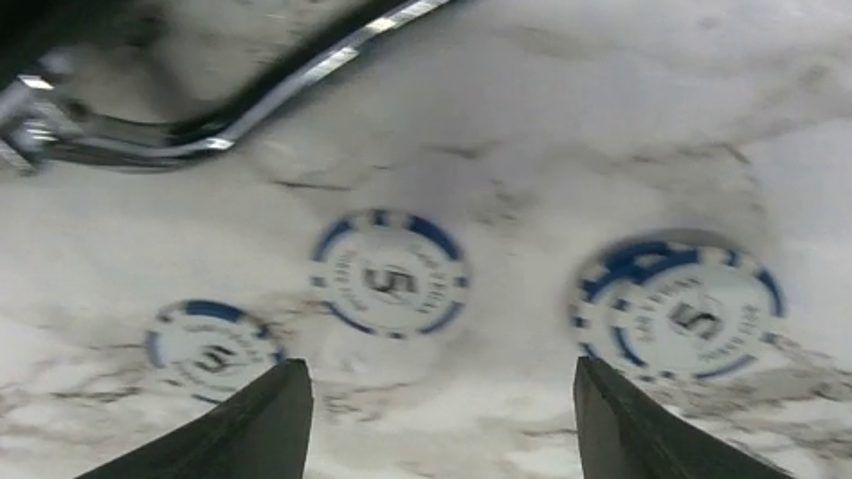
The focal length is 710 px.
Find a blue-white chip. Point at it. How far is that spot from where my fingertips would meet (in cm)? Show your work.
Where the fingertips would meet: at (442, 374), depth ≈ 14.9 cm
Blue-white chip: at (391, 276), depth ≈ 18.4 cm
Ahead = object depth − fingertip depth = 18.4 − 14.9 = 3.5 cm
Right of the fingertips ≈ -1.5 cm
Down from the fingertips ≈ -2.1 cm
Total distance = √(ahead² + right² + down²) = √(3.5² + (-1.5)² + (-2.1)²) = 4.3 cm
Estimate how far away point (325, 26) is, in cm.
14.5
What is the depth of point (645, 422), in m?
0.103
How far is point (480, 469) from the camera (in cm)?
23.2
